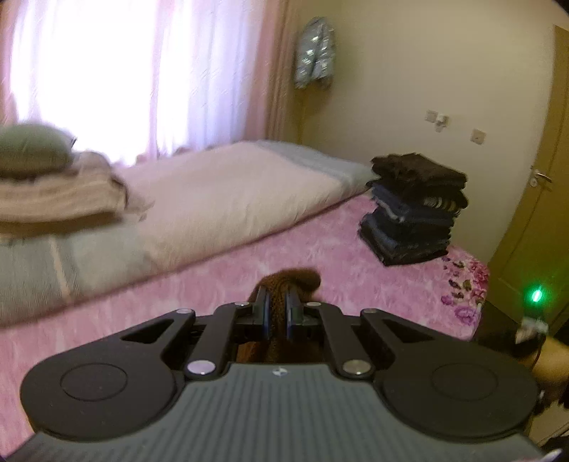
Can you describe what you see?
My dark gripper is in front of a bed with a pink sheet, a long cream padded item, a pile of dark folded fabric, a bright curtained window and a door to the right.
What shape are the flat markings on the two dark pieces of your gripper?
Round, like ovals
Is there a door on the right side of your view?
Yes, there is a door at the right edge.
For this image, determine the depth of the long cream bolster at (x=228, y=188). Use m. Leave out the unit.
0.93
Tell me the distance from the viewpoint to point (x=206, y=246). Use m. Leave out the unit.
0.74
Find the distance between point (x=57, y=180) and the camera. Use m. Leave out the unit.
0.51
Distance of point (x=206, y=246) relative to the long cream bolster at (x=228, y=188)? Use m. Leave out the unit.
0.28
